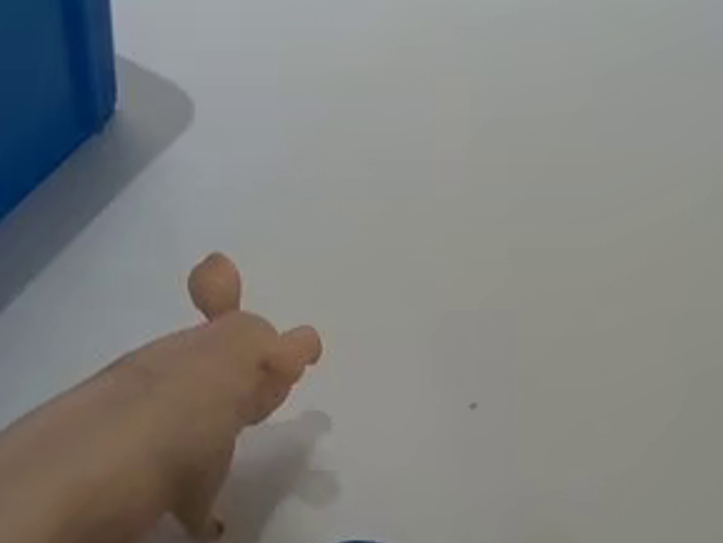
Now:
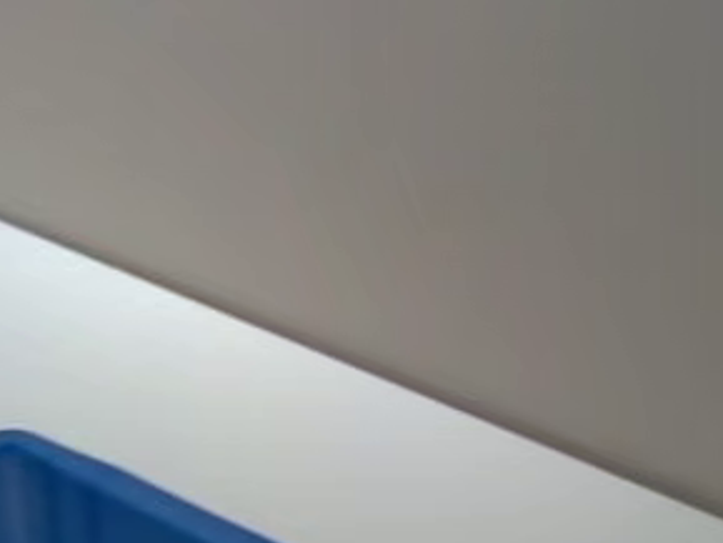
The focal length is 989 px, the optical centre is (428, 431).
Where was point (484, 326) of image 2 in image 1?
out of view
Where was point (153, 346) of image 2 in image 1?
out of view
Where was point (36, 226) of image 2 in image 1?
out of view
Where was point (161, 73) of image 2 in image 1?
out of view
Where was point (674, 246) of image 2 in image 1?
out of view
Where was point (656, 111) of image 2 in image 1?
out of view
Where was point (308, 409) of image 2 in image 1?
out of view
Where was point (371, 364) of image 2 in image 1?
out of view
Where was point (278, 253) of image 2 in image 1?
out of view
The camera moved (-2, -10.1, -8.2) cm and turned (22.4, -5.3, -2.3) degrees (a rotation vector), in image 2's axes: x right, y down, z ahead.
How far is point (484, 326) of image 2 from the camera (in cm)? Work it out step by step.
Match in image 1: out of view, so can't triangulate
Depth by eye ≈ 57.9 cm
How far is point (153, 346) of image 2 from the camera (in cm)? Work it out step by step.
Match in image 1: out of view, so can't triangulate
Depth by eye ≈ 61.2 cm
